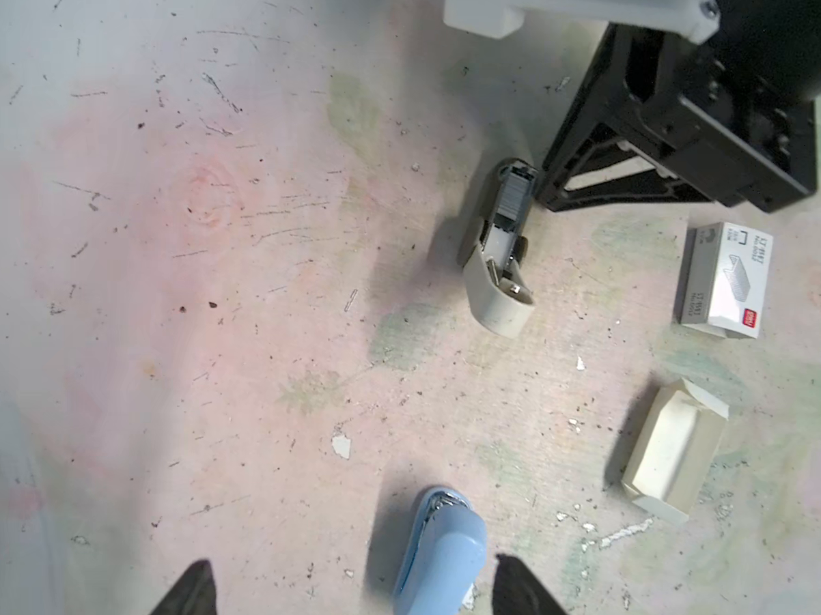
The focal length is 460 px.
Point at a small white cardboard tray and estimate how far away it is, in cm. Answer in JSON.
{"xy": [681, 433], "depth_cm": 24.6}
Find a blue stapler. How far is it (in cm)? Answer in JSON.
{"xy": [444, 558], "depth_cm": 20.5}
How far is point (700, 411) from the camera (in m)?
0.24
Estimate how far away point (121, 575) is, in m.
0.23
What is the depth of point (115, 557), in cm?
22.9
